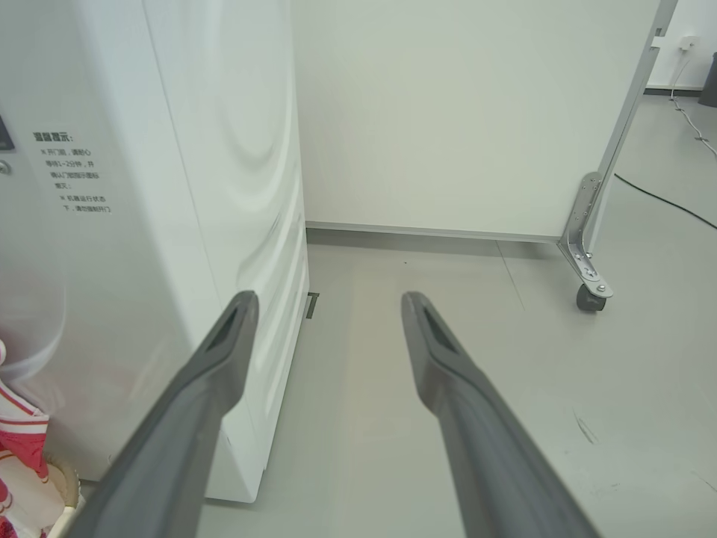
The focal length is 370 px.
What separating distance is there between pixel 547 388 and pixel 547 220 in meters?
0.403

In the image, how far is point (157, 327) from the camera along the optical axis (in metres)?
0.246

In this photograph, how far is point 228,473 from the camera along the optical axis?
37.5cm

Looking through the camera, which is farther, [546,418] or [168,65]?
[546,418]

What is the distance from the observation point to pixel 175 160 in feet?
0.737

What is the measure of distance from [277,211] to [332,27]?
15.79 inches

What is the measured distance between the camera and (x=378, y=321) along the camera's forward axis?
2.479 feet

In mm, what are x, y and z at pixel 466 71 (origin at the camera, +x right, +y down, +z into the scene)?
(192, -359, 720)

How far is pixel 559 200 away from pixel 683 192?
0.914 m

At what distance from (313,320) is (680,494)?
613 millimetres

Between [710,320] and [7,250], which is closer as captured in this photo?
[7,250]

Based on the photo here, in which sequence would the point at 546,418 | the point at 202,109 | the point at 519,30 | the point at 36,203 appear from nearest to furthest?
the point at 36,203 < the point at 202,109 < the point at 546,418 < the point at 519,30

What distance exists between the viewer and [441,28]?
68.4 centimetres

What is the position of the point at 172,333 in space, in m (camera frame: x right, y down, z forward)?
(-0.136, 0.047, 0.249)

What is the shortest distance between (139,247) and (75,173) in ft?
0.166

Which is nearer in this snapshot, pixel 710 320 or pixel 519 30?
pixel 519 30

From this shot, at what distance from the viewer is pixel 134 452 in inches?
2.17

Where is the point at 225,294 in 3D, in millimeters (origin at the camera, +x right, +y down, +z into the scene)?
(-120, 22, 313)

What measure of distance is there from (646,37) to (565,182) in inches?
10.39

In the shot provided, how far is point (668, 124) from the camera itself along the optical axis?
2.224 m

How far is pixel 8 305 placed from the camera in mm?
265

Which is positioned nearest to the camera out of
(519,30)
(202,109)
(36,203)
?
(36,203)

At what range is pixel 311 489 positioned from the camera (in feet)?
1.533
